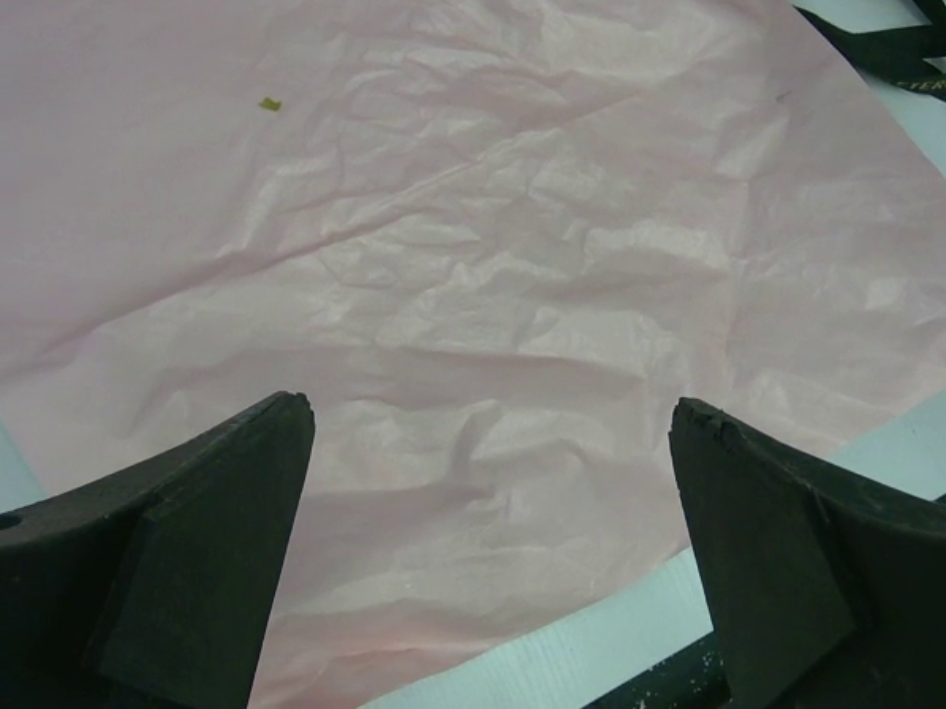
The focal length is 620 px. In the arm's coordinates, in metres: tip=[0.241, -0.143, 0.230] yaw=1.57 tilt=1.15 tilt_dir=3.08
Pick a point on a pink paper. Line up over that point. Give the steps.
Pink paper: at (556, 193)
Spot straight below the gripper: (441, 464)
Error right in the picture: about 0.071 m
Error up in the picture: about 0.171 m
Picture right, in the arm's axes = (cos(yaw), sin(yaw)) = (cos(1.57), sin(1.57)) = (0.001, 1.000)
Picture up, in the arm's axes = (-sin(yaw), cos(yaw)) = (-1.000, 0.001)
Move = error right * picture right + error up * picture up = 0.071 * (0.001, 1.000) + 0.171 * (-1.000, 0.001) = (-0.171, 0.071) m
New position = tip + move = (0.241, -0.143) + (-0.171, 0.071) = (0.070, -0.072) m
Distance to move = sqrt((-0.171)^2 + 0.071^2) = 0.185 m
Lined up already (within 0.02 m)? 0.185 >= 0.02, so no
